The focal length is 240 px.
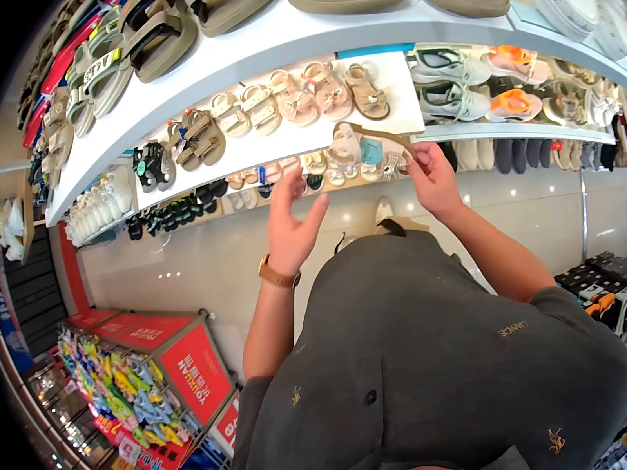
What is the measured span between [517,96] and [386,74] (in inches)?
18.23

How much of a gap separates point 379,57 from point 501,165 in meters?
0.870

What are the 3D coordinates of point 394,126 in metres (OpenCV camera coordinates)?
(0.186, -0.262, 0.509)

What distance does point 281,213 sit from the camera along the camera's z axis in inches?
13.94

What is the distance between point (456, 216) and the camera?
0.344 meters

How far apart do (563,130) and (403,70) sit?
74.3cm

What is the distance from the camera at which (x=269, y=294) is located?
1.175 ft

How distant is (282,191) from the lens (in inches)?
14.20

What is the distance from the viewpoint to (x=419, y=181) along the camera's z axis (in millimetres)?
357

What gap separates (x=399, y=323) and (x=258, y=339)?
0.243 m

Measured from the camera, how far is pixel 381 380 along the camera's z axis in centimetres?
16.5

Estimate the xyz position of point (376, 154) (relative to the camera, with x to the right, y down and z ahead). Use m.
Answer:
(0.108, -0.141, 0.394)

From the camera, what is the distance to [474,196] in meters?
1.168

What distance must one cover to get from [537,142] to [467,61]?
0.860 meters

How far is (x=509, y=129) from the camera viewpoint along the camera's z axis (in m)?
0.575

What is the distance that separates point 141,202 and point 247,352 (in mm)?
729

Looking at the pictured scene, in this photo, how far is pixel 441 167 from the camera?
0.336m

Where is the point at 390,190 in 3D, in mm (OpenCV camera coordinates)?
(476, -281, 1439)

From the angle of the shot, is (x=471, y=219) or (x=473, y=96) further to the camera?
(x=473, y=96)
